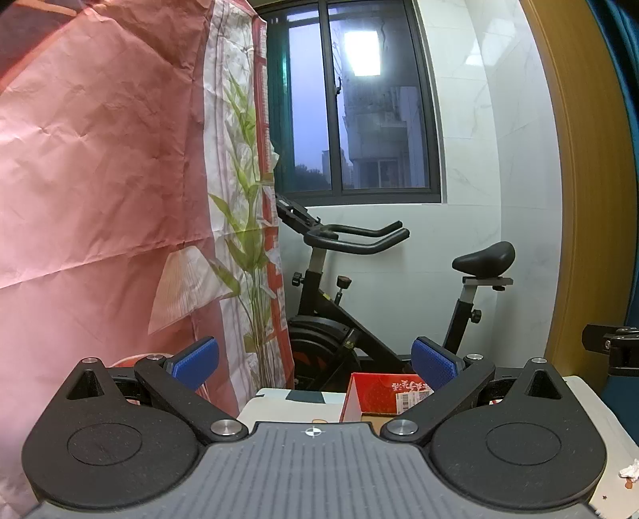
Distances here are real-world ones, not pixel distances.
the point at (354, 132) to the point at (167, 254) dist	123cm
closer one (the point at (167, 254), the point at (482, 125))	the point at (167, 254)
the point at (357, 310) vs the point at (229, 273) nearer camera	the point at (229, 273)
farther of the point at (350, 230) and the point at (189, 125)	the point at (350, 230)
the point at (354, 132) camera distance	139cm
